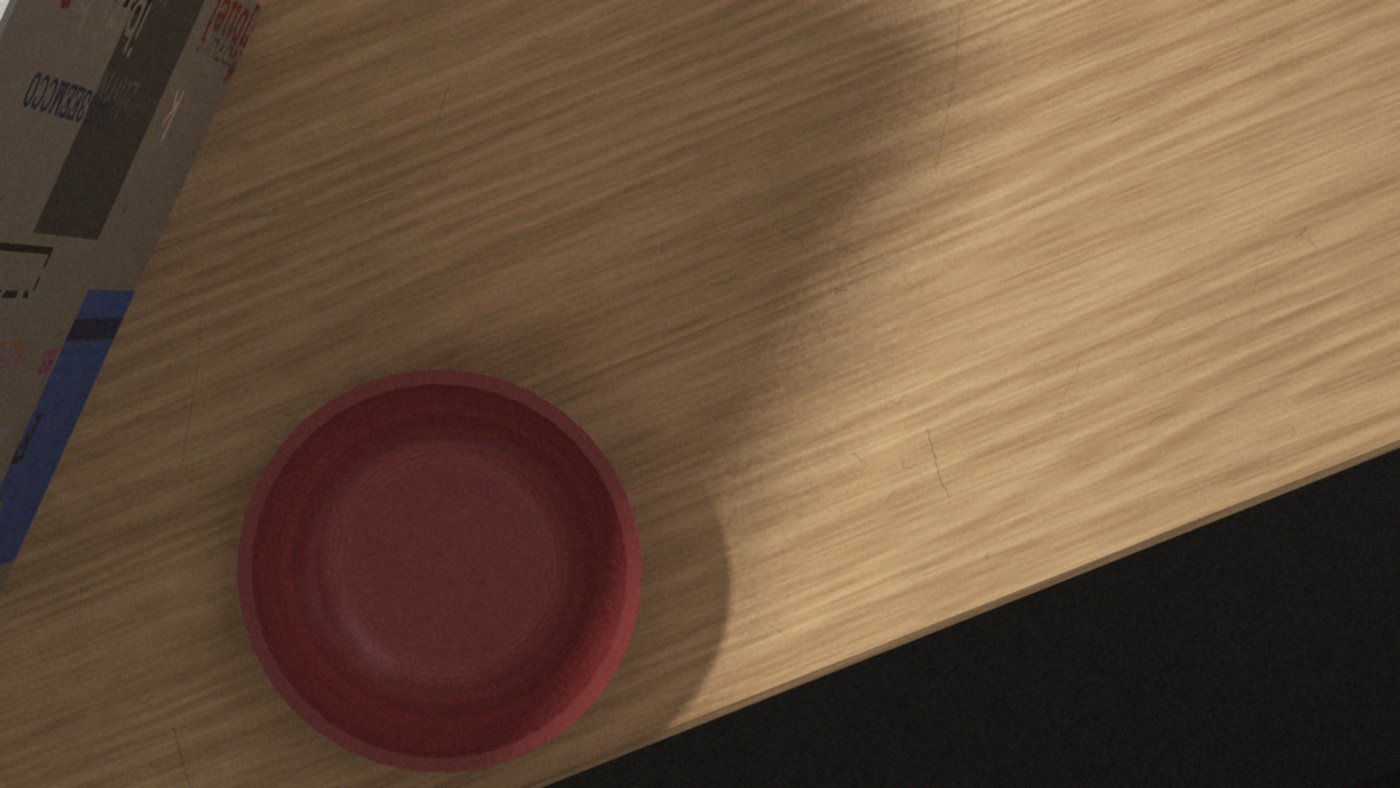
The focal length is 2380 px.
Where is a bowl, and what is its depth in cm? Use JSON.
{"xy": [439, 571], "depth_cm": 50.5}
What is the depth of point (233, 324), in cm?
50.7
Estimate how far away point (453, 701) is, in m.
0.50
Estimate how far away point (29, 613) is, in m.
0.51
